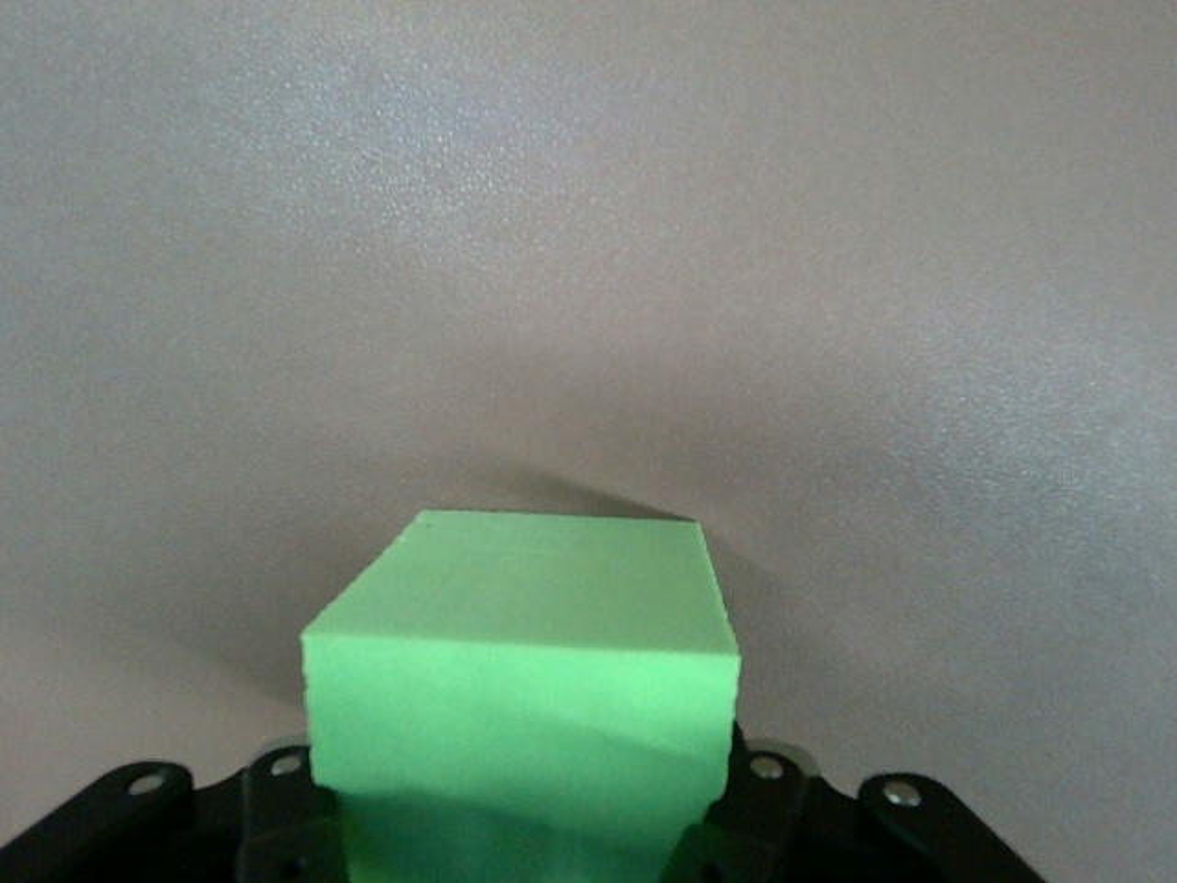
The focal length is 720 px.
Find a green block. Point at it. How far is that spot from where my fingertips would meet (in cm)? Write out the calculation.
Where the fingertips would meet: pixel (549, 719), depth ≈ 16.4 cm
Green block: pixel (521, 679), depth ≈ 9.8 cm
Forward = object depth - fingertip depth = 9.8 - 16.4 = -6.6 cm
Right of the fingertips ≈ 0.0 cm
Down from the fingertips ≈ -3.1 cm
Straight-line distance = √(forward² + right² + down²) = √((-6.6)² + 0.0² + (-3.1)²) = 7.3 cm
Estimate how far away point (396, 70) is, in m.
0.139
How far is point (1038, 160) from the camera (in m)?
0.136
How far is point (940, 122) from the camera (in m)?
0.135
